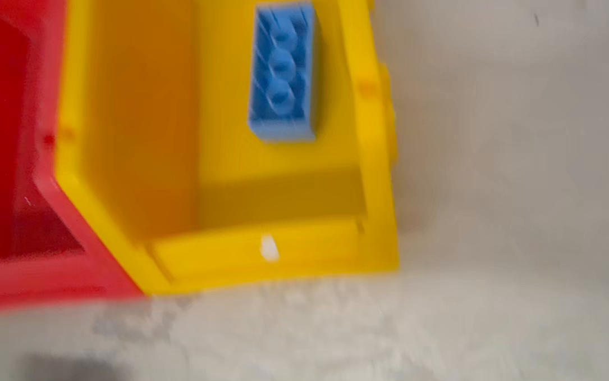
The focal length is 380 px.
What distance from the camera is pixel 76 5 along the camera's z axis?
0.569ft

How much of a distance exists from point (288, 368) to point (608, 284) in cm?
16.5

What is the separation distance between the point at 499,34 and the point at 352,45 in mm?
118

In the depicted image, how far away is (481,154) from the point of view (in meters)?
0.191

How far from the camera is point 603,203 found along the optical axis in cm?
16.9

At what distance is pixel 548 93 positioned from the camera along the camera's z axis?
7.38 inches

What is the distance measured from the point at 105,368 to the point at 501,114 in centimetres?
25.7

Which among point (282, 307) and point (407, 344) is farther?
point (282, 307)

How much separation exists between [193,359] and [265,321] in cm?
4.5

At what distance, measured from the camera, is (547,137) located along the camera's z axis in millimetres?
183

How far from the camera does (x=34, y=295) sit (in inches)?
8.27

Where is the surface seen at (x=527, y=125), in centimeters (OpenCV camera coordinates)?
(11.9, -3.2, 18.7)

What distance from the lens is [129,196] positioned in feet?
0.575

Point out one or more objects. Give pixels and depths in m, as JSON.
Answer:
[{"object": "end yellow container", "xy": [266, 247], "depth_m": 0.167}]

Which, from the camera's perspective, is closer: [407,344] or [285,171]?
[407,344]

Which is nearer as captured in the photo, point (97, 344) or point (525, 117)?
point (525, 117)

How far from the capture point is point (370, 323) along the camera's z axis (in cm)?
19.0

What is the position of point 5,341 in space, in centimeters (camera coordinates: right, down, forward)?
(-17.6, 8.6, 25.2)
